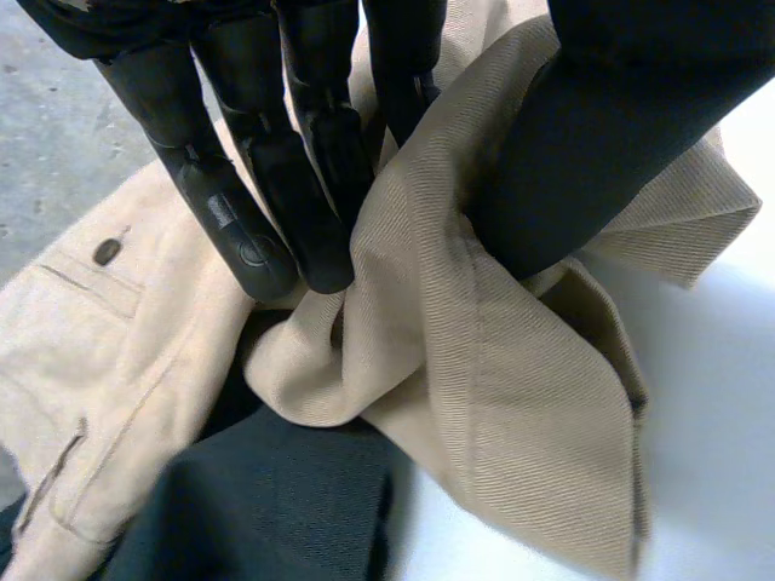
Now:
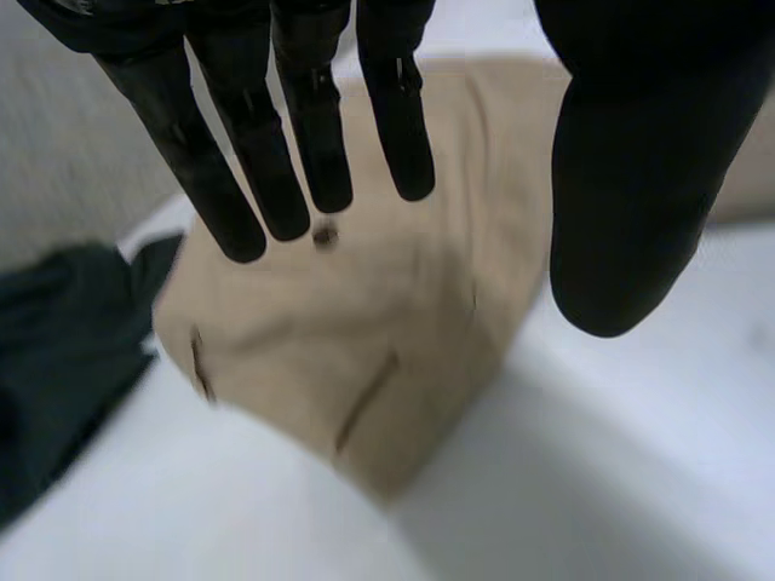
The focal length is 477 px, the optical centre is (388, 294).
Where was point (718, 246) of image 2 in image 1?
out of view
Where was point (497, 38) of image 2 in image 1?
out of view
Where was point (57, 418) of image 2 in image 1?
[318, 507]
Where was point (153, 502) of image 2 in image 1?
out of view
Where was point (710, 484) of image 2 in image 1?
out of view
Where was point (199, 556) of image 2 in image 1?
out of view
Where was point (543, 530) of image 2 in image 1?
out of view
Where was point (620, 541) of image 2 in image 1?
out of view
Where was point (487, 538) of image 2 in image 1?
out of view
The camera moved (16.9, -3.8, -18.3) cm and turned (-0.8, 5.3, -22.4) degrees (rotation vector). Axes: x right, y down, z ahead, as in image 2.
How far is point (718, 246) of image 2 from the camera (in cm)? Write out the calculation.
In image 1: out of view, so can't triangulate
Depth ≈ 24.2 cm
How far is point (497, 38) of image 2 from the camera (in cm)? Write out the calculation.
In image 1: out of view, so can't triangulate
Depth ≈ 45.5 cm
